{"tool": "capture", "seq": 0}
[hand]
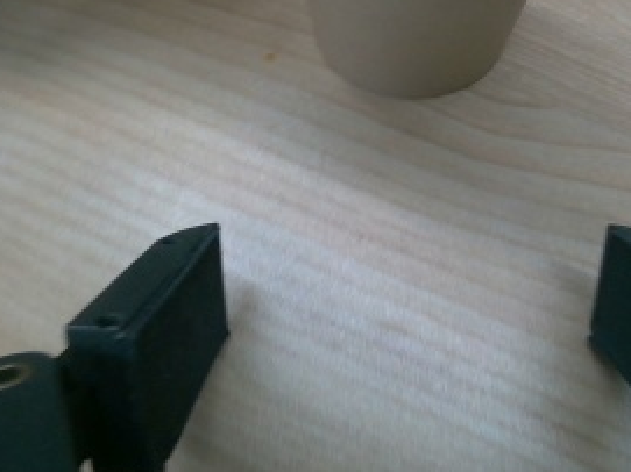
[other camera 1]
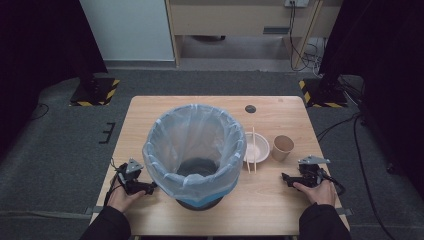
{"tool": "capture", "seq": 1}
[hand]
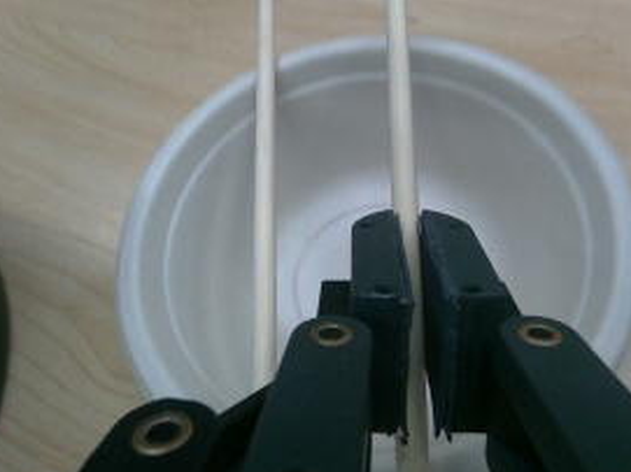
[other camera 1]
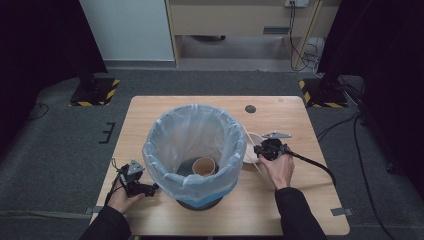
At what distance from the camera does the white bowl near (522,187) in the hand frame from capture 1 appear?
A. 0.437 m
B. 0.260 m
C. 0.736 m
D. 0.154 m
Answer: D. 0.154 m
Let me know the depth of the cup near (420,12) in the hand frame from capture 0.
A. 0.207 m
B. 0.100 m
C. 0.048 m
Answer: B. 0.100 m
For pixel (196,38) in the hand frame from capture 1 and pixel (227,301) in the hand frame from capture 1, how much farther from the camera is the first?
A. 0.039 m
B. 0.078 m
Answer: B. 0.078 m
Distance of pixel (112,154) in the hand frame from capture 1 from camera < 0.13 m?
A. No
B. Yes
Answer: A. No
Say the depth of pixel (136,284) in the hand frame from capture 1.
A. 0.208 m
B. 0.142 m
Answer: B. 0.142 m
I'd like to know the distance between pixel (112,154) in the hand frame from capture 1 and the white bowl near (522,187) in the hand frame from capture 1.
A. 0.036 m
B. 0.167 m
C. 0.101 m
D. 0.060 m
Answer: B. 0.167 m
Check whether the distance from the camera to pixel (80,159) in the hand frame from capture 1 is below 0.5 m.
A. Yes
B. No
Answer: A. Yes
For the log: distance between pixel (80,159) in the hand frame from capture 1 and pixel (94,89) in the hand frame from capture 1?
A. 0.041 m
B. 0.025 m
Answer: A. 0.041 m
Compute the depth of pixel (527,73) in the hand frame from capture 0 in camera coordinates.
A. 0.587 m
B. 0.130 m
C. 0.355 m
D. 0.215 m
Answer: B. 0.130 m
